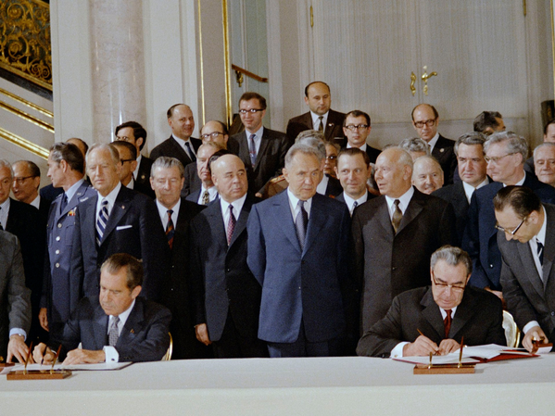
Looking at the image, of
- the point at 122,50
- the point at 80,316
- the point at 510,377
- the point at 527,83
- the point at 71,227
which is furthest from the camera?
the point at 527,83

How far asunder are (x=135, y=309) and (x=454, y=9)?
22.6 ft

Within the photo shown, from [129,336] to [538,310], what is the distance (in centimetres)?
188

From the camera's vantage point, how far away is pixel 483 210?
4544mm

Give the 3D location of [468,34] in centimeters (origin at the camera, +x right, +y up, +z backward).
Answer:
(218, 198, -943)

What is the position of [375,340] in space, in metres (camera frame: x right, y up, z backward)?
(0.42, -0.57, -3.52)

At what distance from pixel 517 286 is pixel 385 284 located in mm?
680

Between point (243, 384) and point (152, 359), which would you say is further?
point (152, 359)

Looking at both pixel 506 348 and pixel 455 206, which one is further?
pixel 455 206

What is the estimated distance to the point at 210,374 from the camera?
2.95 meters

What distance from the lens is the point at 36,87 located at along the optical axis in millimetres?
8084

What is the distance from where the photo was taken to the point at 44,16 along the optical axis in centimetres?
821

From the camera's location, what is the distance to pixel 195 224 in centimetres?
464

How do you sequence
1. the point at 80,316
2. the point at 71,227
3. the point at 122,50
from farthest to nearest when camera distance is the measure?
the point at 122,50 > the point at 71,227 > the point at 80,316

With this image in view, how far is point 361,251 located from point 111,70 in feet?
11.9

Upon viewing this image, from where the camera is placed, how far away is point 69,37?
7.12 m

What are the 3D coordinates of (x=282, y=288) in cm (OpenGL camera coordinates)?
(2, -42, -425)

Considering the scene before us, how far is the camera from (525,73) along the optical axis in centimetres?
929

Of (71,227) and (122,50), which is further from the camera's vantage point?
(122,50)

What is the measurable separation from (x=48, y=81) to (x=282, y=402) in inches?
247

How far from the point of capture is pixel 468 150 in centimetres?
496

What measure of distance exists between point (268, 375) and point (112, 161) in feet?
7.32

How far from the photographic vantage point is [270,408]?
2605 millimetres
